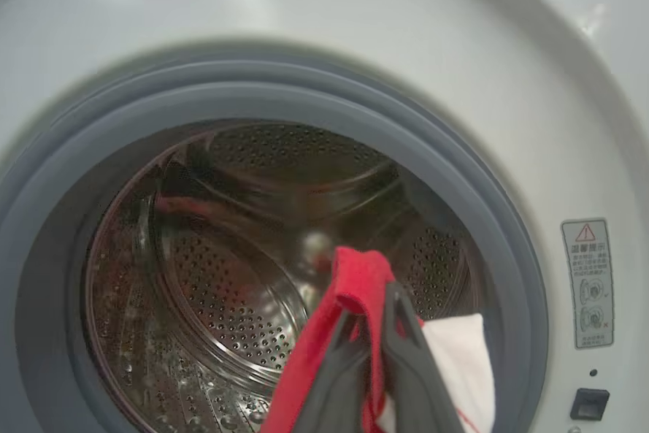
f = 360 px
Which would a lidar pulse from the camera bounce back from later: the steel drum or the grey gasket? the steel drum
Were both items moved onto the same ray from the camera without changing their distances, which would be the occluder, the steel drum or the grey gasket? the grey gasket
Suppose a detector swapped the horizontal pixel positions of the steel drum and the grey gasket, with x growing rightward. Would the x-value it gives the steel drum be too small or too large? too large
Which way would a fan aimed from the grey gasket at the steel drum push the air, right or left as seen by the camera? left
